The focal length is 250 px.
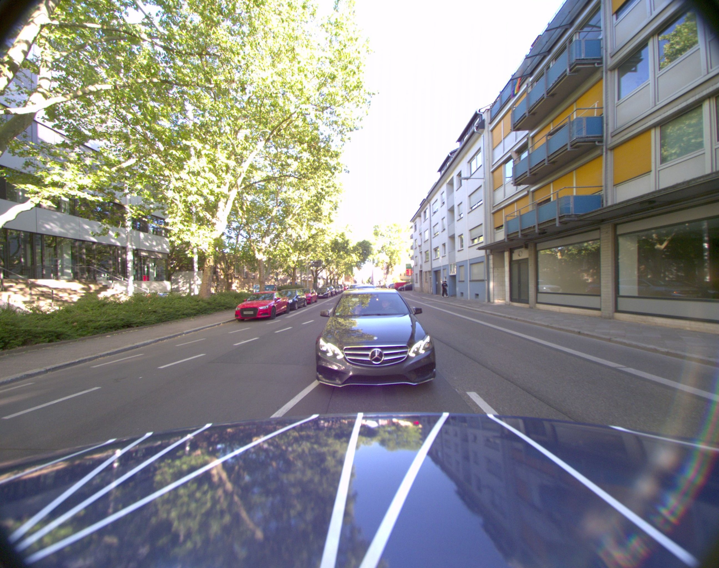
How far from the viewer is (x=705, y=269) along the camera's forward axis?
12.7 metres

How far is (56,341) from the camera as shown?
284 inches

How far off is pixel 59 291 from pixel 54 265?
835 centimetres

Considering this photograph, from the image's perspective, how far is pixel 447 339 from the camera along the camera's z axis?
24.6ft

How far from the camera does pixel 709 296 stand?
12695mm

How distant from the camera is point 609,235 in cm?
887

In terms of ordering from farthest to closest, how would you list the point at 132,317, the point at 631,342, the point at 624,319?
the point at 132,317
the point at 624,319
the point at 631,342

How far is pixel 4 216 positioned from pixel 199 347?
5.87m

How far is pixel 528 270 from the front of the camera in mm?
13450

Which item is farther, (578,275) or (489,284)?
(489,284)

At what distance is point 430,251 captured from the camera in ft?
108

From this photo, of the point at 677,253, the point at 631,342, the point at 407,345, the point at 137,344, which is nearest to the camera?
the point at 407,345

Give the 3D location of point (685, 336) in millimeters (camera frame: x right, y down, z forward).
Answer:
(8704, 1336, 6778)

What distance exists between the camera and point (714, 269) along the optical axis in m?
14.6

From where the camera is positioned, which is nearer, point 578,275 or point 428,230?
point 578,275

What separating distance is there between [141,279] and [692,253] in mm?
41768

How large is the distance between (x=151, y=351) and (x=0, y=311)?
441 cm

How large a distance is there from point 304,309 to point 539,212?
14.8 m

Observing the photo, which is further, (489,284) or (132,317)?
(489,284)

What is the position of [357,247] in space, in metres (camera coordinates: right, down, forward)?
(-0.64, -7.71, 49.50)

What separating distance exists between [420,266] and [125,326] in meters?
36.0

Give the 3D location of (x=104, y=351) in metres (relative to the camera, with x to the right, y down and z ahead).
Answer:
(-7.13, 1.81, 7.02)

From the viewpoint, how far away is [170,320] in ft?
37.3
